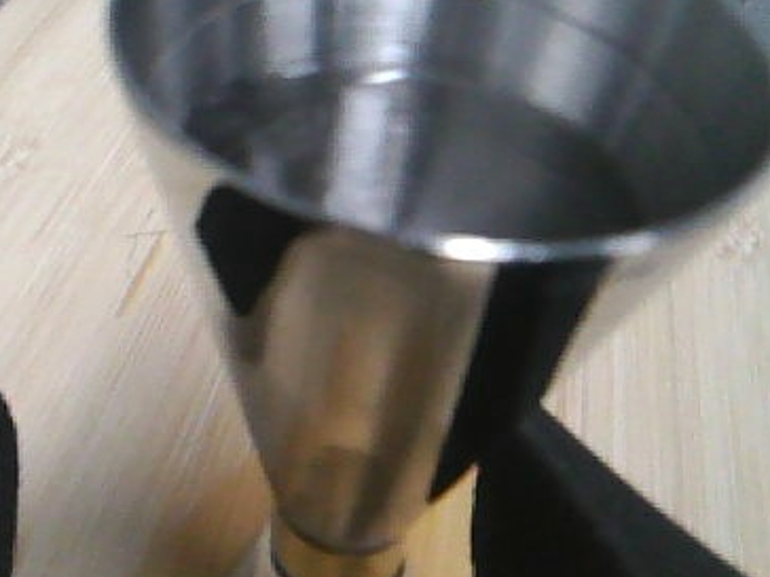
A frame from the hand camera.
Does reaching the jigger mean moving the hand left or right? right
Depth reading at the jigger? 9.7 cm
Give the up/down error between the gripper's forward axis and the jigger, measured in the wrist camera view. 4.2 cm up
